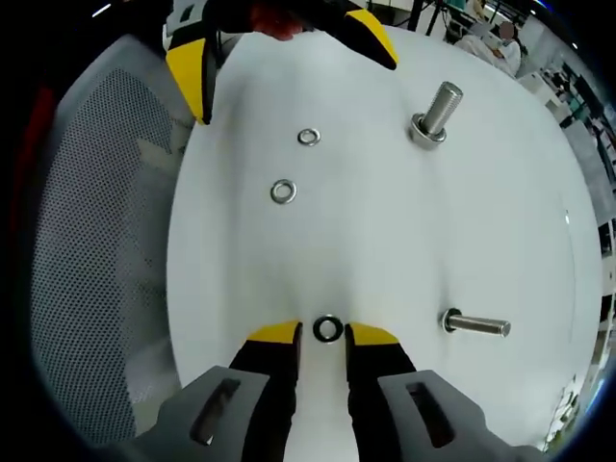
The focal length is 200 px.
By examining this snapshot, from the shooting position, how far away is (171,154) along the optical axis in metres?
0.19

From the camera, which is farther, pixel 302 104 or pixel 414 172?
pixel 302 104

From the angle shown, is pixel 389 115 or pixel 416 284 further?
pixel 389 115

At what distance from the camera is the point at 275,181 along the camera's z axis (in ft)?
0.49

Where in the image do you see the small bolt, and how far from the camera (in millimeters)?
(476, 325), 85 millimeters

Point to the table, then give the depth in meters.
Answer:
[289, 259], 0.134 meters

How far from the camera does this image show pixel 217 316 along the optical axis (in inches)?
4.91

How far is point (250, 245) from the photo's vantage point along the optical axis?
0.14 meters

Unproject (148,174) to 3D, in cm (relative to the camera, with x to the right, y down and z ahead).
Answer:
(-18.1, -6.6, 16.0)

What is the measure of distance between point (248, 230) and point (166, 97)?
0.23 m

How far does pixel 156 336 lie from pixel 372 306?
21.7 centimetres

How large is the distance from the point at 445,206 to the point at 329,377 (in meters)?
0.16

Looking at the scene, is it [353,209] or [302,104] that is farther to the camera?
[302,104]

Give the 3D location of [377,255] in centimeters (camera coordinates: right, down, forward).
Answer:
(4.2, 1.4, 13.4)

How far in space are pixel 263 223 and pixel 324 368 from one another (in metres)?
0.11

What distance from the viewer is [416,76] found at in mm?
190

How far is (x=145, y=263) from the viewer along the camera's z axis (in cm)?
15.6

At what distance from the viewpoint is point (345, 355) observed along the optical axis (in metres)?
0.12

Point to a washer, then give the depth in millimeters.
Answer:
(328, 329), 122 millimeters

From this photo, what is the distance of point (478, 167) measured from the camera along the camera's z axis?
0.15 meters
